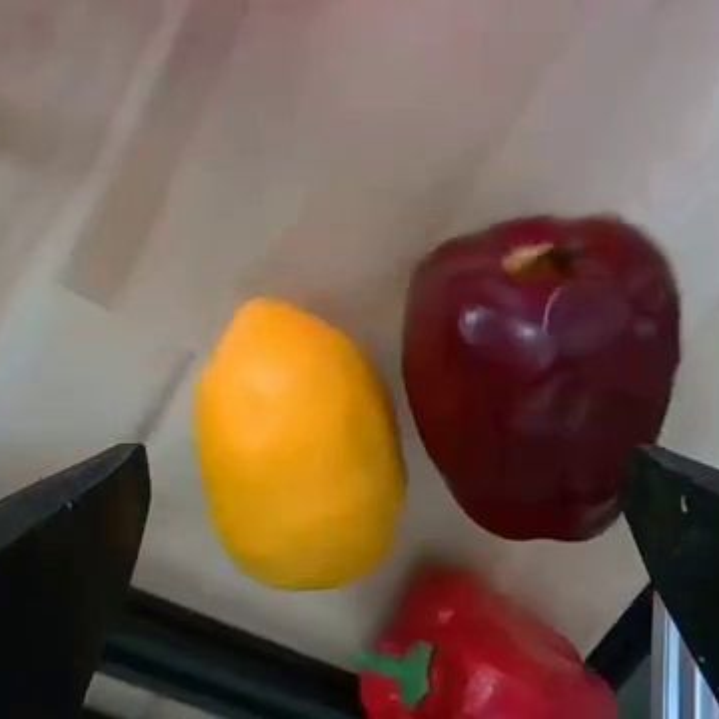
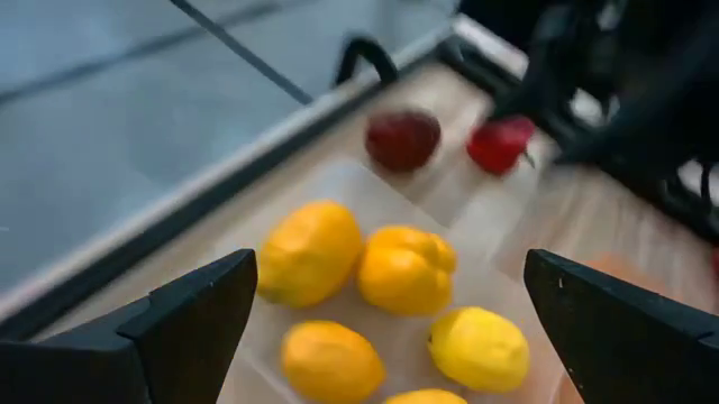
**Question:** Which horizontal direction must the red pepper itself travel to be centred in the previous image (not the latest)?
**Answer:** Left.

